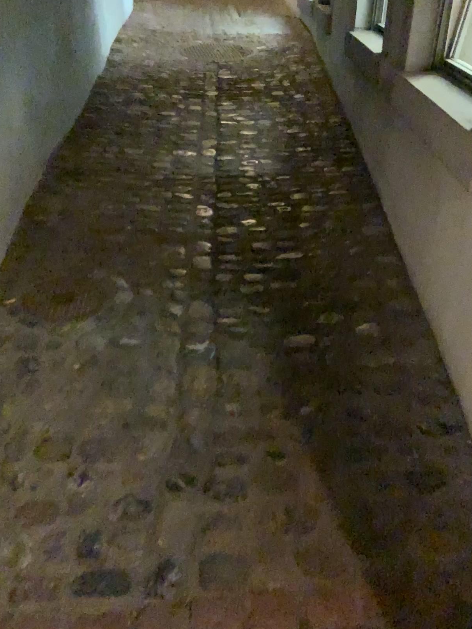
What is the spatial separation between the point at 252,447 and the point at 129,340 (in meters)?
0.61

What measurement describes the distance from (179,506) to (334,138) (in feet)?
8.82

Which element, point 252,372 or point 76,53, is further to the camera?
point 76,53

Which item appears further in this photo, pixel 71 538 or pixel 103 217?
pixel 103 217

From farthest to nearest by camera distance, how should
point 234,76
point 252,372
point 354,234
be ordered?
point 234,76
point 354,234
point 252,372

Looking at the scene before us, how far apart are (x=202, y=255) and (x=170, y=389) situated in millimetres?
817

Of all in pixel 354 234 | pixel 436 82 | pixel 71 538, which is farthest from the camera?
pixel 354 234

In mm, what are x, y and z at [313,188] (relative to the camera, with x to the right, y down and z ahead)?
(378, -614, 3031)

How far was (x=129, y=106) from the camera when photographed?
4152 millimetres

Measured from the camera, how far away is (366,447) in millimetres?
1626

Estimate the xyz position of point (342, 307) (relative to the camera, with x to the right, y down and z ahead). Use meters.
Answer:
(0.37, -0.02, 2.16)

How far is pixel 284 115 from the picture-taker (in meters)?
4.02

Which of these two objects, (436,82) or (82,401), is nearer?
(82,401)

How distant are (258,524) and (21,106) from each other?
2074mm

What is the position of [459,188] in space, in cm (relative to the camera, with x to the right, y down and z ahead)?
(62, -35, 172)

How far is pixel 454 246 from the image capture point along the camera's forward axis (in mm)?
1765

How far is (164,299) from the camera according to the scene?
2.22 metres

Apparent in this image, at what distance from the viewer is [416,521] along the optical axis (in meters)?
1.43

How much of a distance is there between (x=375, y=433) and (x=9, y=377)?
41.5 inches

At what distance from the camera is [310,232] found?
8.71 ft

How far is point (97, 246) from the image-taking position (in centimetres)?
251

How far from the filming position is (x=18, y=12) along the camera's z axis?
2667mm

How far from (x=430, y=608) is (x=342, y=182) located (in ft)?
7.26
